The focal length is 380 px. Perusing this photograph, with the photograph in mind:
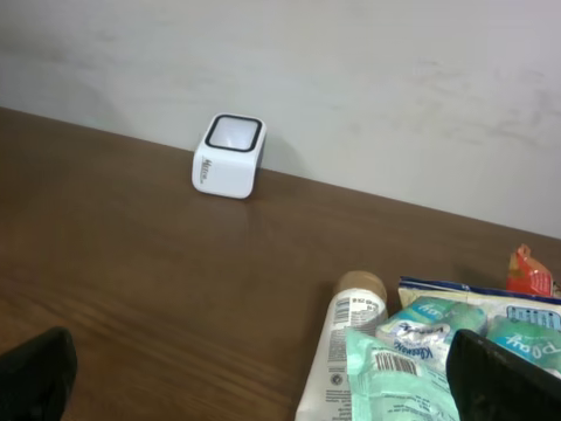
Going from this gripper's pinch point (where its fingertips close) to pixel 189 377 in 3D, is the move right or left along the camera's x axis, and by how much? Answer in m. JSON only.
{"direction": "left", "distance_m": 0.063}

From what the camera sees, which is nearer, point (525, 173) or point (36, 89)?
point (525, 173)

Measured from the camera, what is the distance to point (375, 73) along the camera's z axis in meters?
0.551

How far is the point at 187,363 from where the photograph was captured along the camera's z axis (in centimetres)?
29.6

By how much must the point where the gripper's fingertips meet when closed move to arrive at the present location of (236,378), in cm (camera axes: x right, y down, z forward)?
(-2.8, 9.4, 19.5)

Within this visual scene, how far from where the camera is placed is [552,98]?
0.499 meters

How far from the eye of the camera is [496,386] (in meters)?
0.078

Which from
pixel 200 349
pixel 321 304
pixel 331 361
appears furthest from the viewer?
pixel 321 304

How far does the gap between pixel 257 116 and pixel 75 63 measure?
0.375m

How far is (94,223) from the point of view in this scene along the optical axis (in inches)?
17.61

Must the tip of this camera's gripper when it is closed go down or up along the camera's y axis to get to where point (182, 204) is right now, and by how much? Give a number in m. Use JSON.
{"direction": "up", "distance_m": 0.043}

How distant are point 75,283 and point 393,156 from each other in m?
0.469

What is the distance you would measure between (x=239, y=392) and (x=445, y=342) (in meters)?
0.149

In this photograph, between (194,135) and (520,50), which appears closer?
(520,50)

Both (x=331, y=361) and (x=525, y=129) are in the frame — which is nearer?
(x=331, y=361)

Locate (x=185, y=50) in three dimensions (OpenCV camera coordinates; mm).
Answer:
(-159, -266, 621)

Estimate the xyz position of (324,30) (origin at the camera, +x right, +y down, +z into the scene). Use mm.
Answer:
(63, -258, 547)

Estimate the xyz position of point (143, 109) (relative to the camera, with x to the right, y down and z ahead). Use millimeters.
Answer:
(-256, -188, 691)

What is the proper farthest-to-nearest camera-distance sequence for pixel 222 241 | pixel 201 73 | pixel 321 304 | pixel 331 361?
pixel 201 73, pixel 222 241, pixel 321 304, pixel 331 361

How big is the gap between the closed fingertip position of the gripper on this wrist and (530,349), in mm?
220

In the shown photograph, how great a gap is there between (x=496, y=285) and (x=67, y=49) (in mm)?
792

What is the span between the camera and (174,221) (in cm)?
47.9

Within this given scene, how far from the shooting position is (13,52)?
28.32 inches

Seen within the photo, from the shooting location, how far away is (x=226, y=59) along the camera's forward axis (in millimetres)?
607

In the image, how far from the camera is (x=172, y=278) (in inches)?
15.05

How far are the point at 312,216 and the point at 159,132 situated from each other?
35.3cm

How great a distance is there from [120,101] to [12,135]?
20.1 centimetres
